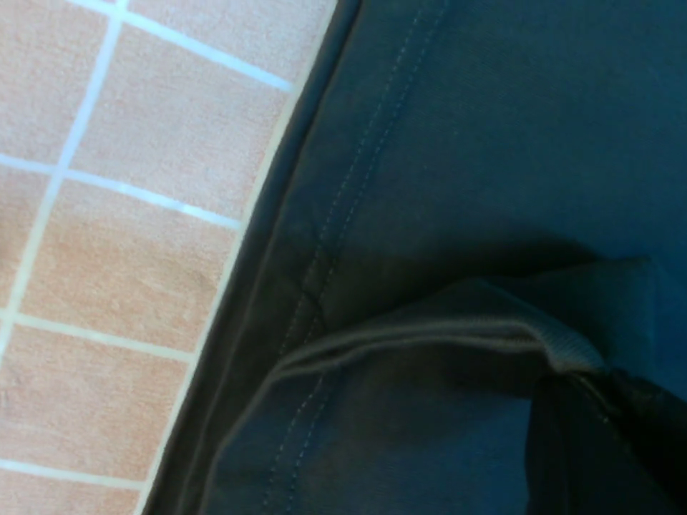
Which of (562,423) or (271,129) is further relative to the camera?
(271,129)

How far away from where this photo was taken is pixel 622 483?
0.085m

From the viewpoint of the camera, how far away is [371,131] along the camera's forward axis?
0.177 metres

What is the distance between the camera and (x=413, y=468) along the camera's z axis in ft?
0.647

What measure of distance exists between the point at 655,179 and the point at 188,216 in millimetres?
149

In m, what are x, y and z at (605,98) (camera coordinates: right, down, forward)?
(0.080, -0.049, 0.199)

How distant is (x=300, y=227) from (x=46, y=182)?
0.063 metres

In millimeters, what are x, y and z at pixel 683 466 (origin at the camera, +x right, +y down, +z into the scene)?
(47, 29, 89)

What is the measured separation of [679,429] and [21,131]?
0.143 metres

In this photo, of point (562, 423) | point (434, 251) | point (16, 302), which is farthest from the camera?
point (434, 251)

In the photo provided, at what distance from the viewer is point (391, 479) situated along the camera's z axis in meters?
0.196

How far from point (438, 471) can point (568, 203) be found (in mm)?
93

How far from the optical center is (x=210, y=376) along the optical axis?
0.582 ft

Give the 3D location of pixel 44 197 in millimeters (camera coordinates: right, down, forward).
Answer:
(-70, -14, 152)

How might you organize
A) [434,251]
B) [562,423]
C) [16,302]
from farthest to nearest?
[434,251], [16,302], [562,423]

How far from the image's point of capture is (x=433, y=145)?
0.185m

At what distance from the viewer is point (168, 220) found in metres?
0.164

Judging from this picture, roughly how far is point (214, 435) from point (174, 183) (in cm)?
7.1

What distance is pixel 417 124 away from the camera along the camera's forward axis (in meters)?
0.182

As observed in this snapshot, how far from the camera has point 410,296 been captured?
0.632 feet

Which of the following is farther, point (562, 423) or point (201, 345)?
point (201, 345)

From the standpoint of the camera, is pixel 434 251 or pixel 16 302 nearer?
pixel 16 302
